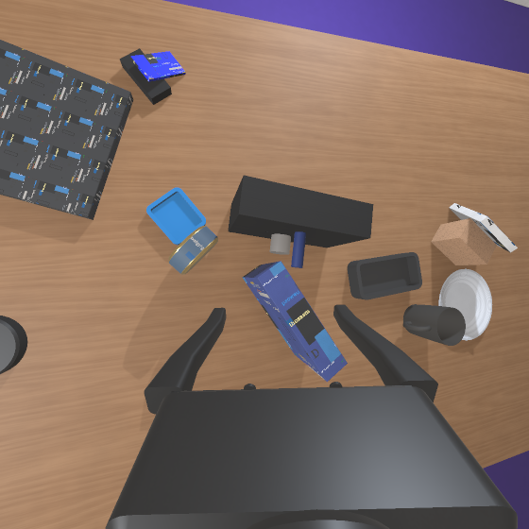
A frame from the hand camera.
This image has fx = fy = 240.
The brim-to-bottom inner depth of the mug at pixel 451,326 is 3 inches.
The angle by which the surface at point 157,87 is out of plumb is 89 deg.
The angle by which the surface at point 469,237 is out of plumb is 89 deg.
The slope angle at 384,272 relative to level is 0 deg.
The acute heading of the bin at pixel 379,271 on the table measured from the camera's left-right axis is 9 deg.
